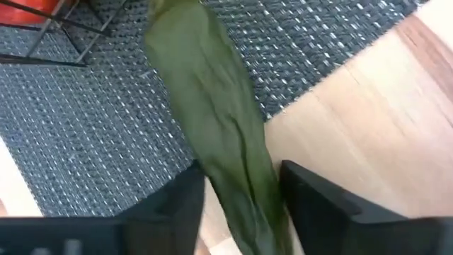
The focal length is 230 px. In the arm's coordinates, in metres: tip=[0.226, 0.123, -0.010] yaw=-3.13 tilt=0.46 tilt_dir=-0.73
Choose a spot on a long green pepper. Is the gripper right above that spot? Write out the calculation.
Long green pepper: pixel (213, 120)
Going straight down, the gripper lands at: (245, 168)
Offset right in the picture ≈ -0.013 m
Offset up in the picture ≈ 0.022 m
Picture right, in the arm's axes = (cos(yaw), sin(yaw)) = (cos(-3.13), sin(-3.13)) = (-1.000, -0.012)
Picture up, in the arm's axes = (-sin(yaw), cos(yaw)) = (0.012, -1.000)
Move = offset right × picture right + offset up × picture up = -0.013 × (-1.000, -0.012) + 0.022 × (0.012, -1.000) = (0.013, -0.022) m
Target = tip + move = (0.226, 0.123) + (0.013, -0.022) = (0.239, 0.101) m
Length of the move = √(0.013² + (-0.022)²) = 0.026 m
Lined up (within 0.02 m)? 0.026 ≥ 0.02, so no
